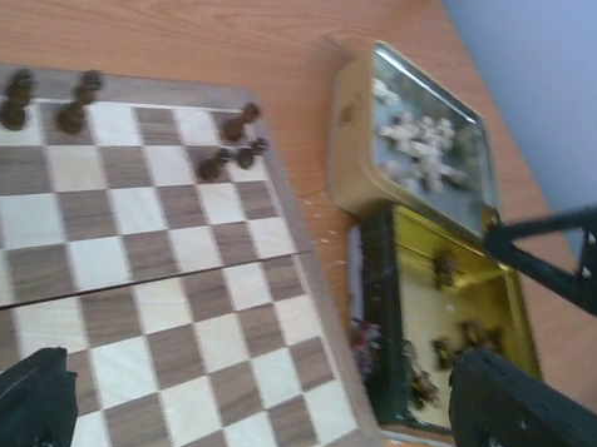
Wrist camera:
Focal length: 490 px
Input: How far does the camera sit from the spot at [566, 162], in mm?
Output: 777
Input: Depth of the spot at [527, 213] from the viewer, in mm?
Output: 690
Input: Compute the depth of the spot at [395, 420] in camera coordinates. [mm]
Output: 334
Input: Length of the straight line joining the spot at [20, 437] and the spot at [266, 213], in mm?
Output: 281
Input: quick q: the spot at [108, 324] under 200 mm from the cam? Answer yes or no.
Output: No.
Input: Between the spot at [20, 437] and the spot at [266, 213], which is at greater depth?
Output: spot at [266, 213]
